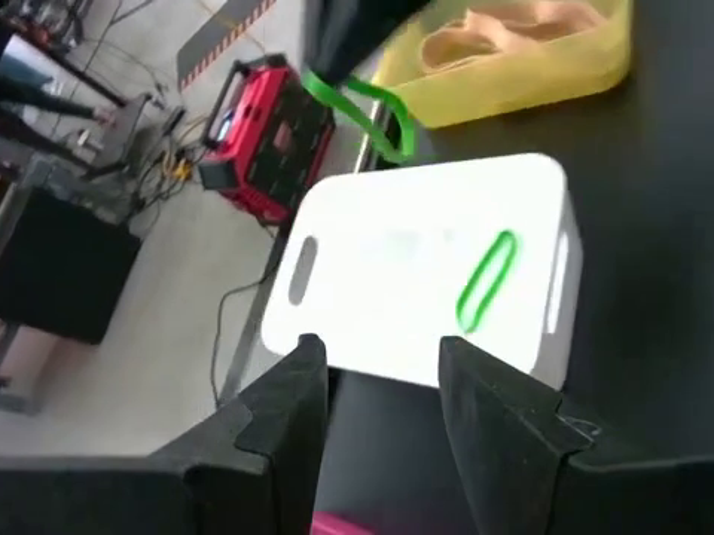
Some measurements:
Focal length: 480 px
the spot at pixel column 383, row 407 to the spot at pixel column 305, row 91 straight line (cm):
160.2
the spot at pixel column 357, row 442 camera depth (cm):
36.1
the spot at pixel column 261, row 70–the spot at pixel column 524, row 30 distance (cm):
144.0
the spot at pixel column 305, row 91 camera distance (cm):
176.1
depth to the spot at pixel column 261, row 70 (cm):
166.0
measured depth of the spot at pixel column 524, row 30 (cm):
39.1
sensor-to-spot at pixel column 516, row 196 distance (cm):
30.9
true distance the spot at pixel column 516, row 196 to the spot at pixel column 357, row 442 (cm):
20.9
